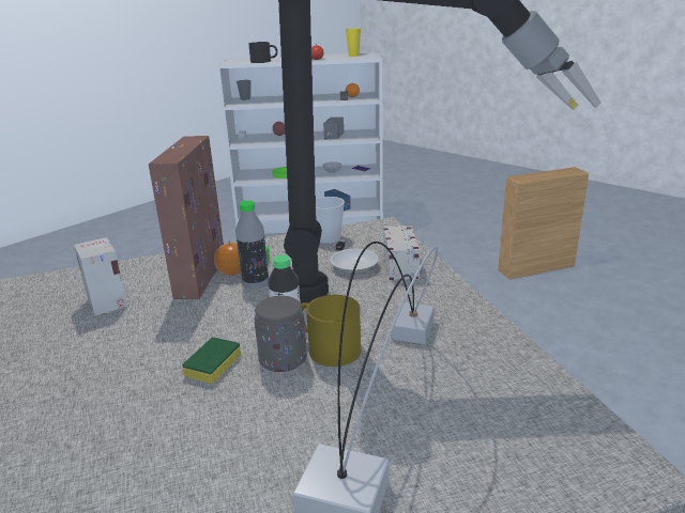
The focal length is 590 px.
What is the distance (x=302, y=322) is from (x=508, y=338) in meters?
0.375

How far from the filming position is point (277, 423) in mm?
871

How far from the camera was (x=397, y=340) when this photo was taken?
3.461 feet

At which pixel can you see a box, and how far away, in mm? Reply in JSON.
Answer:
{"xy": [101, 276], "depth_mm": 1146}

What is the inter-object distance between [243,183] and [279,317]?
189.8cm

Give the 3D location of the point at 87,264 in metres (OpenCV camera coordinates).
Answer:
(-0.488, 0.015, 1.124)

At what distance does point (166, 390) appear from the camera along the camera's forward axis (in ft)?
3.117

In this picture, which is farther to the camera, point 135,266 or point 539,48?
point 135,266

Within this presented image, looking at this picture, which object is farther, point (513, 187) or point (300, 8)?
point (513, 187)

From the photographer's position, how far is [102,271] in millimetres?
1144

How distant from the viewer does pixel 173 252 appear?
117.3 centimetres

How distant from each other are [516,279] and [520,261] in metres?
0.085

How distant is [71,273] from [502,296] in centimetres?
169.9

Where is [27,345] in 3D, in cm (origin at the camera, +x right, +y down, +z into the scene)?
(-58.0, 16.5, 108.2)

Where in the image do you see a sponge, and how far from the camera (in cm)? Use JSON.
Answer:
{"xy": [211, 359], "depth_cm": 97.9}

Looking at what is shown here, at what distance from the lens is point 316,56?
253.5 centimetres

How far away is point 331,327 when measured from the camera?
95.8cm

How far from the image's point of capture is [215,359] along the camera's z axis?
0.979 meters

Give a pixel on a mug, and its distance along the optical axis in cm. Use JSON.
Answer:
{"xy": [330, 331], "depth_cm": 96.2}

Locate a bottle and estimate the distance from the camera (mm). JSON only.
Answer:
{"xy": [252, 248], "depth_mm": 1206}

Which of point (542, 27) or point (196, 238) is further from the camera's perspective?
point (196, 238)
